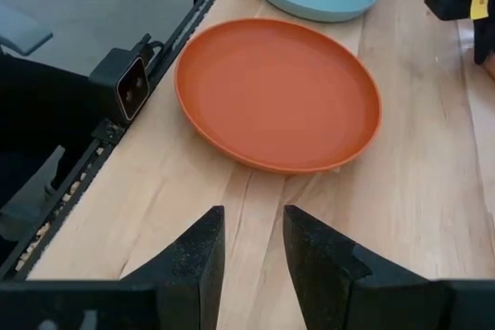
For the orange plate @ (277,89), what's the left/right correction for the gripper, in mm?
Right by 38 mm
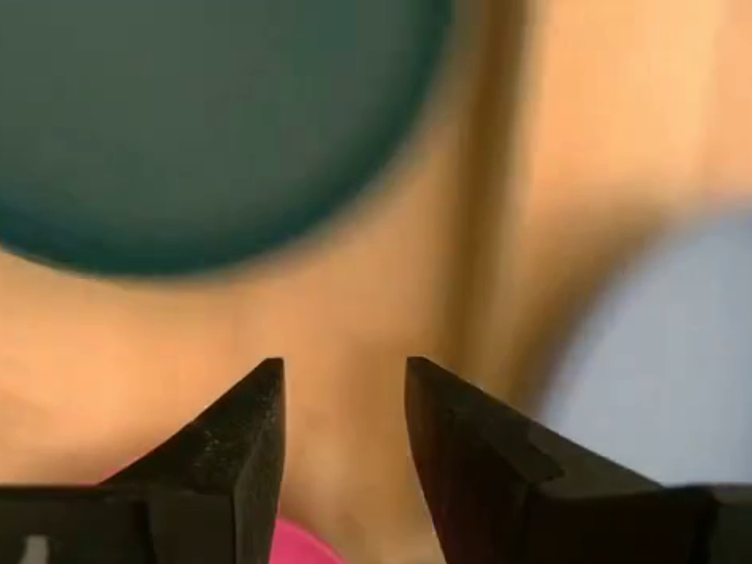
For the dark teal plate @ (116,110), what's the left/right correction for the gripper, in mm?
Left by 73 mm
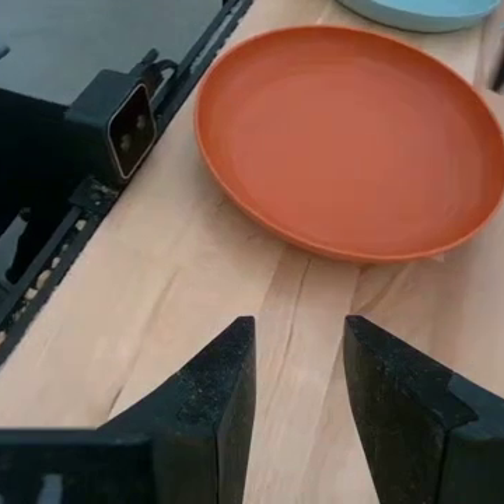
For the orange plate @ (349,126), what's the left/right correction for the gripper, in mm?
Right by 47 mm
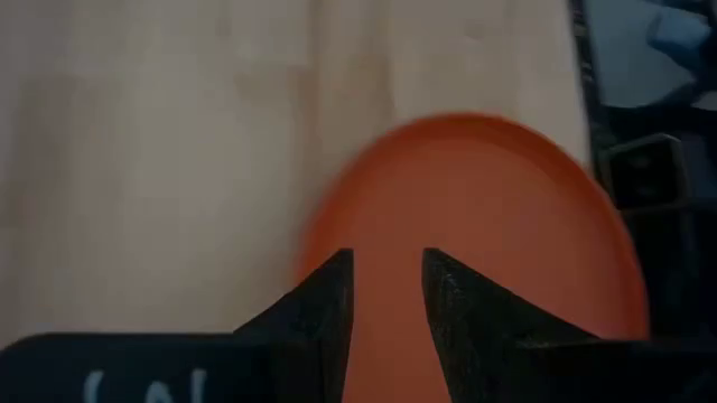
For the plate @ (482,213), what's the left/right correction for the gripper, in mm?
Right by 60 mm
